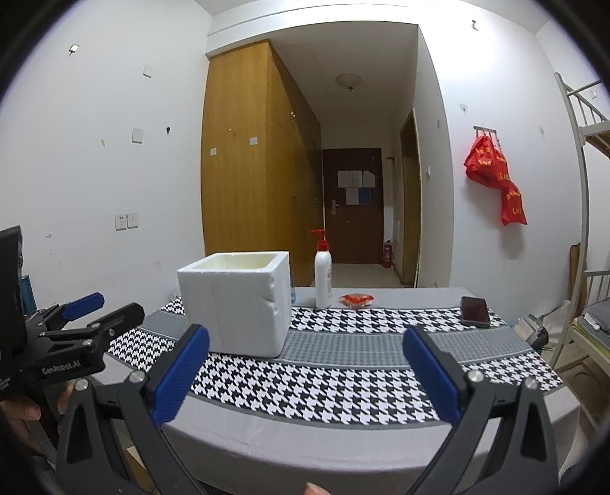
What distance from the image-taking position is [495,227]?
3.843 ft

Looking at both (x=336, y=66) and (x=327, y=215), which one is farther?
(x=327, y=215)

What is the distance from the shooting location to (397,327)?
464mm

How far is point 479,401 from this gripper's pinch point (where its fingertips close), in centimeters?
9.8

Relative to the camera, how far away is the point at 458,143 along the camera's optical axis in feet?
3.707

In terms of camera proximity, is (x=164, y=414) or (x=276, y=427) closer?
(x=164, y=414)

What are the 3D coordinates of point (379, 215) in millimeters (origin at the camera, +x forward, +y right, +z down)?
(3855, 1283, -752)

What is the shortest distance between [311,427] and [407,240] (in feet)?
9.561

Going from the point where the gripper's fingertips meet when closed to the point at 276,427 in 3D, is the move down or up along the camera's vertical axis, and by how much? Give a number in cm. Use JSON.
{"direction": "down", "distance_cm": 17.1}

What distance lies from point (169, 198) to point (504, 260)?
7.781ft

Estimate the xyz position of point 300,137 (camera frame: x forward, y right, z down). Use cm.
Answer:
(245.4, -5.8, -141.2)

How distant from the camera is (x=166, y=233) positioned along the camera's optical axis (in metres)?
1.375

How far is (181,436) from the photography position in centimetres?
20.5

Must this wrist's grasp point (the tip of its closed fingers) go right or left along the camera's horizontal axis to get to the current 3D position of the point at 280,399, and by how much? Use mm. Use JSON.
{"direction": "left", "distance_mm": 36}

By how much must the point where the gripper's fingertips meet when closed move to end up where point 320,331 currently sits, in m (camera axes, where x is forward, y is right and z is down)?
(0.352, 0.030, 0.116)

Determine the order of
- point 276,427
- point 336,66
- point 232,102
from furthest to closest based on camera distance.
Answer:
point 336,66 → point 232,102 → point 276,427

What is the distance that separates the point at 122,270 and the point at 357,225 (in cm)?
359.9

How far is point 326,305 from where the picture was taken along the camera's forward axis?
1.928 ft

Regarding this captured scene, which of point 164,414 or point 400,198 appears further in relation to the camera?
point 400,198

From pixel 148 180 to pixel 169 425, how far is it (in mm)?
1436

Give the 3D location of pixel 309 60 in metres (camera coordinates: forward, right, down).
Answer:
(1.743, 0.042, -2.030)

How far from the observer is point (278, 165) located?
1799mm

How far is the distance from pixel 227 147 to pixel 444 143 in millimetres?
1598

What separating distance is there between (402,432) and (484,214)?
151.9 cm

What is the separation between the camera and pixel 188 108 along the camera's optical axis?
1383 mm

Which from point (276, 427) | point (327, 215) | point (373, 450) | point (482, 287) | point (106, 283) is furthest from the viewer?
point (327, 215)

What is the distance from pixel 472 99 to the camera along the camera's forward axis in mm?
1008
